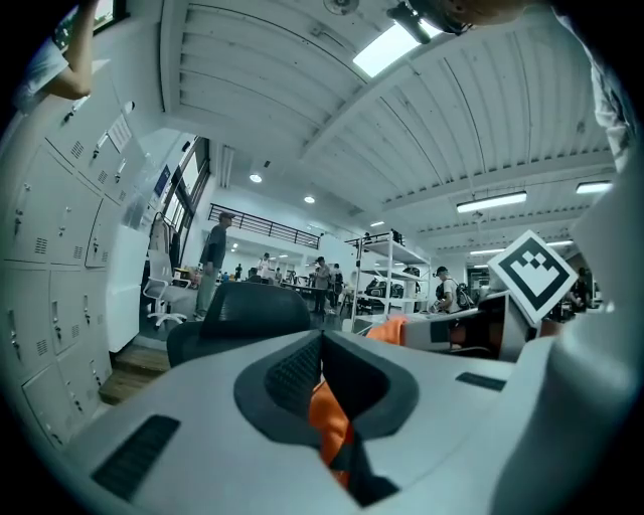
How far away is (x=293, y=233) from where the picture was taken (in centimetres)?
552.9

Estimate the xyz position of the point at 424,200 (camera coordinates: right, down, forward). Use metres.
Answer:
(1.822, -1.020, 2.328)

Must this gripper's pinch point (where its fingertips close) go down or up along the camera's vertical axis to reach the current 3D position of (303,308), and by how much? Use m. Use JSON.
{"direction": "down", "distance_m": 0.129}

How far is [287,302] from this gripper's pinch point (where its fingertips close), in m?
0.438

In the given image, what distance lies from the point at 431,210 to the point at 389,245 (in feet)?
6.114

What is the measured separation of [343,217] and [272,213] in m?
2.730

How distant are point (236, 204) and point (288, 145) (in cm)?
430.3

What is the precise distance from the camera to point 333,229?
5998 millimetres

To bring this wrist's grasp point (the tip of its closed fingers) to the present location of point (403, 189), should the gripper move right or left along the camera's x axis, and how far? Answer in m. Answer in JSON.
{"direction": "right", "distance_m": 1.467}

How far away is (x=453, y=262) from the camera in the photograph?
4.244 metres

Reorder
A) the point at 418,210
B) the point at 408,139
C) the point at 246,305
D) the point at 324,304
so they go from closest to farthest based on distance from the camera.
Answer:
the point at 246,305 < the point at 408,139 < the point at 418,210 < the point at 324,304

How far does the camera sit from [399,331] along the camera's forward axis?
138 millimetres

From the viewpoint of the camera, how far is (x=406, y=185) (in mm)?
2335

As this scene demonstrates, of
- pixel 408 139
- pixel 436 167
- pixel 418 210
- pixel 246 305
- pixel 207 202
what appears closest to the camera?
pixel 246 305

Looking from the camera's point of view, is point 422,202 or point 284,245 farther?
point 284,245

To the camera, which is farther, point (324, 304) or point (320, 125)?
point (324, 304)

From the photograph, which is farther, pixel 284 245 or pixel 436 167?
pixel 284 245

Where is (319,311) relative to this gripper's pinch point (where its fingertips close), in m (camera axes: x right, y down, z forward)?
(-0.075, 1.434, 3.965)

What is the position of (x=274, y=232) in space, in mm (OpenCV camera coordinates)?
(-1727, -902, 5341)

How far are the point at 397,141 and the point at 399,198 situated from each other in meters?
1.329

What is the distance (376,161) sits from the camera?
195.7cm

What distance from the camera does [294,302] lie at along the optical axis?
1.728 ft

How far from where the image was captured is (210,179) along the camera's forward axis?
4841 mm

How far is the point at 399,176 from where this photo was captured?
2157 millimetres

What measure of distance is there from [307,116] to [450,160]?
1.987 metres

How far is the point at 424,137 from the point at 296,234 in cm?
478.0

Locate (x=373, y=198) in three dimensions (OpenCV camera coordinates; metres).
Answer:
(1.032, -1.177, 2.831)
